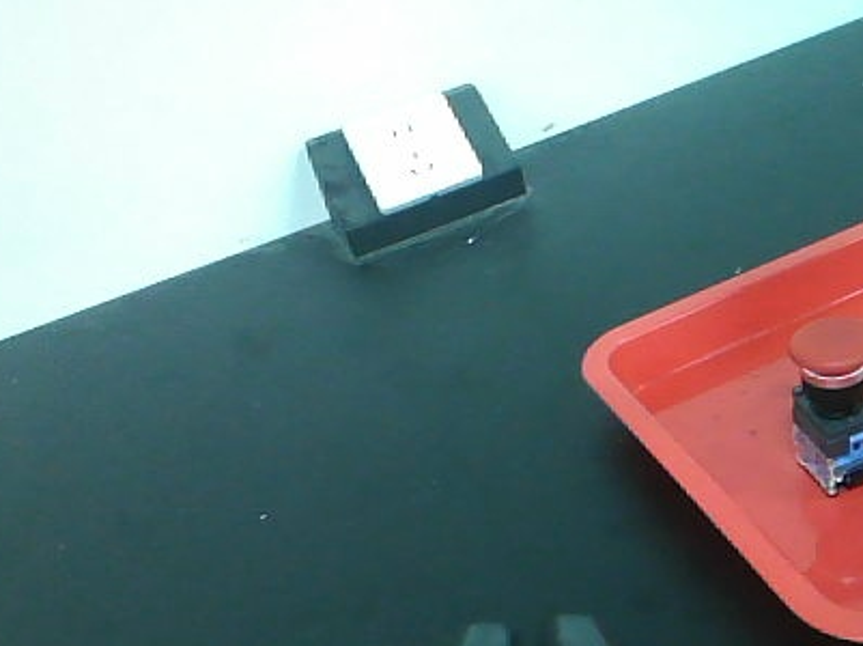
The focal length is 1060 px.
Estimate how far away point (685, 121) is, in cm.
87.5
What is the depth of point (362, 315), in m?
0.74
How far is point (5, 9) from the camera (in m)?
0.72
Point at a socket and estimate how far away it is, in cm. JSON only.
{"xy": [407, 173], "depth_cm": 81.3}
